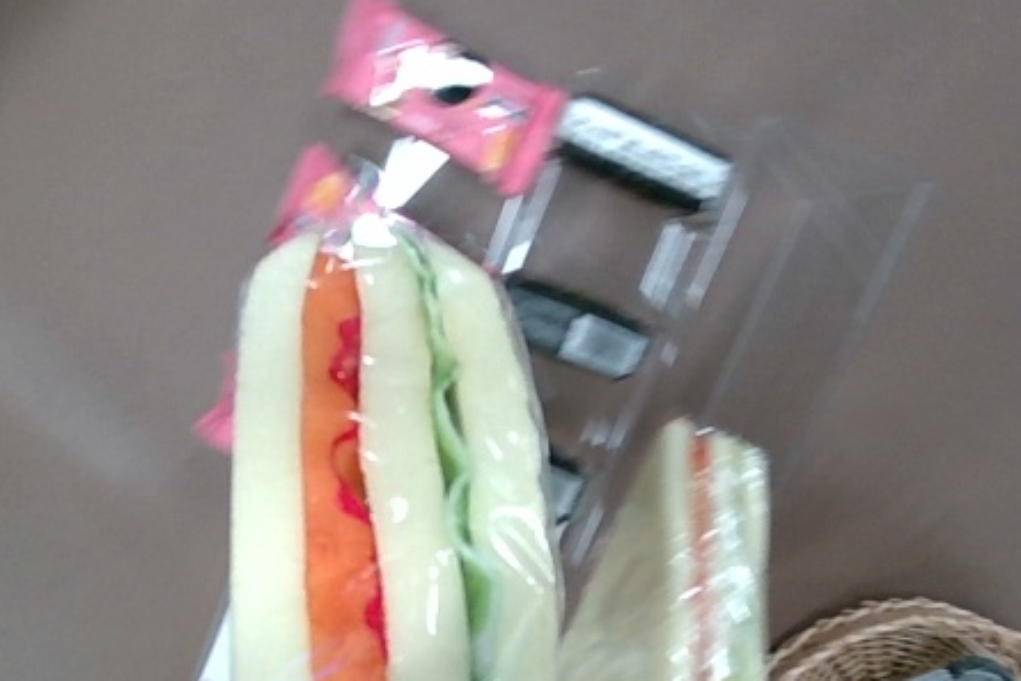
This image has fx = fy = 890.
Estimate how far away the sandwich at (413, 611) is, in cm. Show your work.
True size: about 4.9 cm
Edges: (232, 611), (558, 611)
Apparent size = 558 - 232 = 326 px
Distance from the camera = focal length * true size / apparent size = 890 * 4.9 / 326 = 13.4 cm
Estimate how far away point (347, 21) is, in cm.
50.9
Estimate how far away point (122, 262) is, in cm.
54.7
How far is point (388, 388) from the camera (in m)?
0.15
